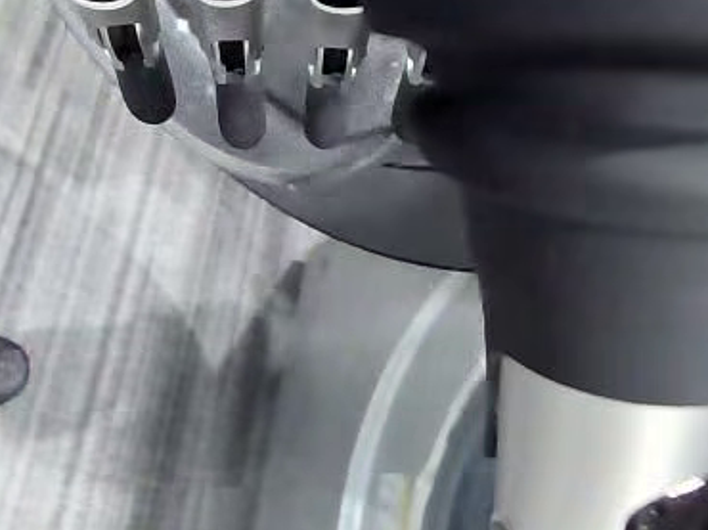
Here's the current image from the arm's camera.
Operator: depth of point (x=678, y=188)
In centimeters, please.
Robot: Around 6.1 cm.
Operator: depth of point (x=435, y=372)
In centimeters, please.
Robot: Around 41.6 cm.
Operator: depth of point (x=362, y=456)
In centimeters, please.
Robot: Around 45.8 cm.
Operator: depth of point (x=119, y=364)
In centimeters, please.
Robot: Around 58.4 cm.
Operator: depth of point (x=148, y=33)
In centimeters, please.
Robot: Around 13.2 cm.
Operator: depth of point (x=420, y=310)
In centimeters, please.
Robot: Around 43.4 cm.
